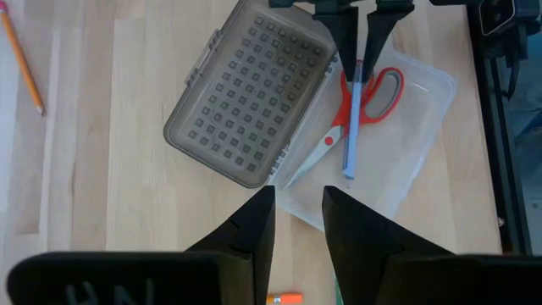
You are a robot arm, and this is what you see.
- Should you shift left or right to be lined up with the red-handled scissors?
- Right
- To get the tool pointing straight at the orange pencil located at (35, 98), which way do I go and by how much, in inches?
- Left: 13.5 inches, up: 0.0 inches
